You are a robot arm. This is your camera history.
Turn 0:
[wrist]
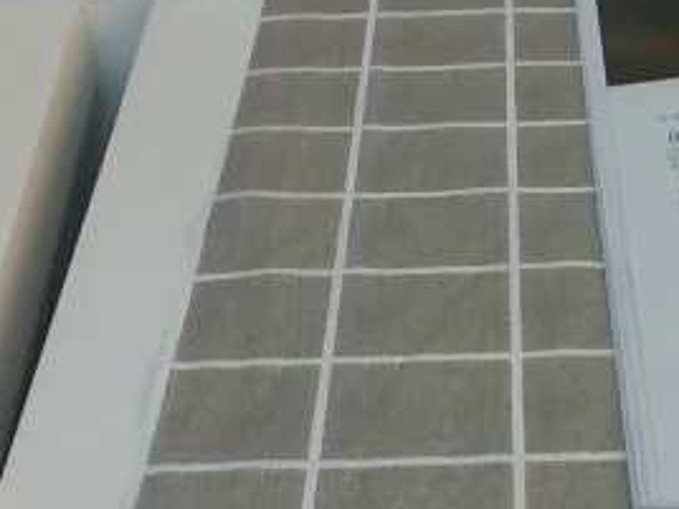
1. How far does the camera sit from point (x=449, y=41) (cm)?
About 54.0 centimetres from the camera.
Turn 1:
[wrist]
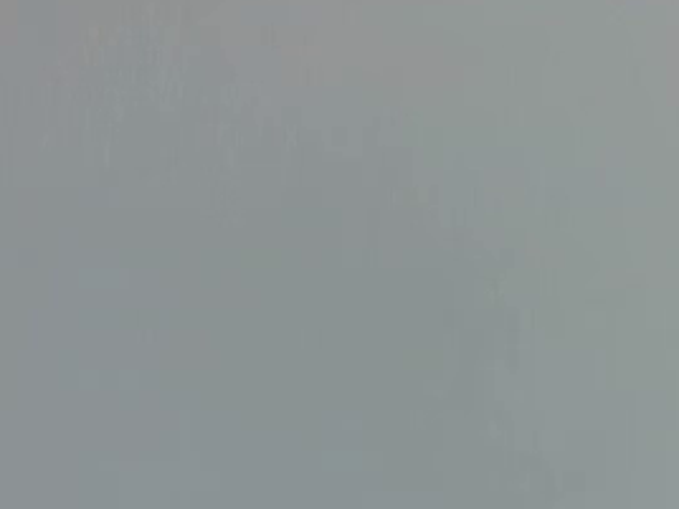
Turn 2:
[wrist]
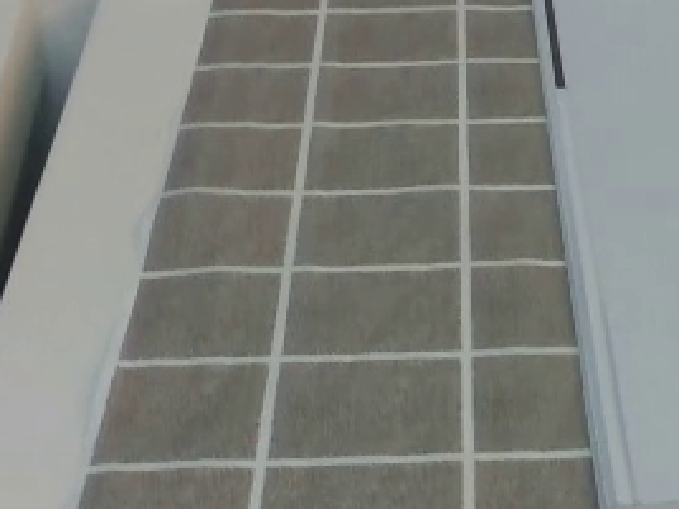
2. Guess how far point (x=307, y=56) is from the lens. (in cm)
53.5 centimetres from the camera.
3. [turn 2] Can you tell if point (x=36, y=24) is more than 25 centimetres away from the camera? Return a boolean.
true
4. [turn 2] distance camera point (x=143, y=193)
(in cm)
Maybe 47.0 centimetres.
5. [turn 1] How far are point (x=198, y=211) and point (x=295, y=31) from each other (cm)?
Somewhere around 5.5 centimetres.
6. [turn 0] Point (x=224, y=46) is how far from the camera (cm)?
Depth: 55.5 centimetres.
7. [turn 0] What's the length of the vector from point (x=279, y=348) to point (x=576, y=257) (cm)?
It comes to 8.6 centimetres.
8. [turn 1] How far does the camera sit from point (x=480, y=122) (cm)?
Point (x=480, y=122) sits about 44.2 centimetres away.
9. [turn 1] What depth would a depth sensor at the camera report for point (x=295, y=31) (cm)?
Maybe 40.9 centimetres.
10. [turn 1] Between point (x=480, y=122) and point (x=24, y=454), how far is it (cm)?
Estimated: 16.0 centimetres.
